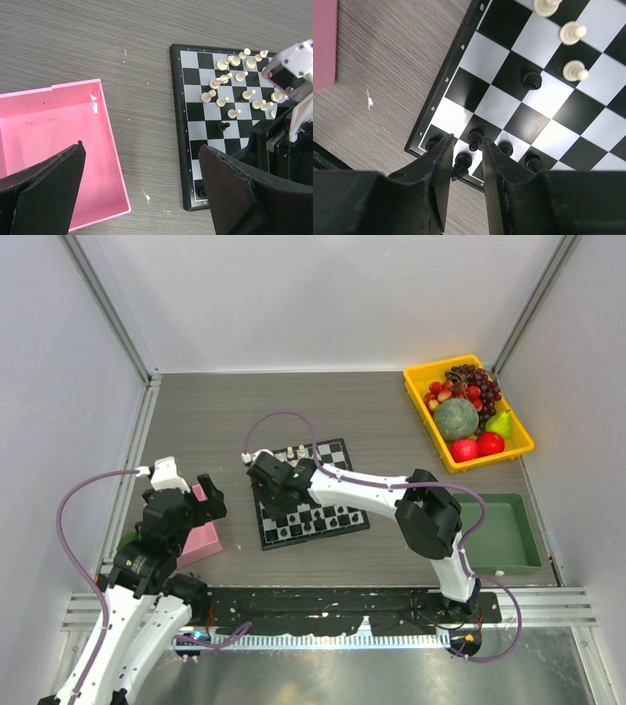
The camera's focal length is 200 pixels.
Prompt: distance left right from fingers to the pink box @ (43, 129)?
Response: 14.9 cm to the left

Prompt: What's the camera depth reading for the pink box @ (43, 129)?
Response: 29.8 cm

